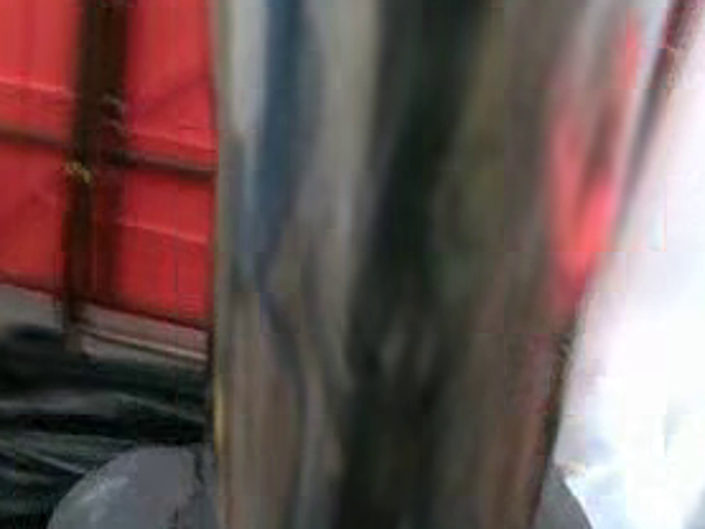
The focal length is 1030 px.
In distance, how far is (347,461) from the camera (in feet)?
0.200

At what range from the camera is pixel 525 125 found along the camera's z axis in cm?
5.9

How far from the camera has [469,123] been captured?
5.8 cm

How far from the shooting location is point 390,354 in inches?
2.37

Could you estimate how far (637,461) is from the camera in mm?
1248

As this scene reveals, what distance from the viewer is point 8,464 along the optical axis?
3.239 ft

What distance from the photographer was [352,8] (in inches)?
2.26

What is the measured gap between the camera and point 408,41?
57mm

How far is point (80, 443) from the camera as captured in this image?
39.54 inches

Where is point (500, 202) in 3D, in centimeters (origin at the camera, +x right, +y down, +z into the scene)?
(0.8, -0.3, 5.9)
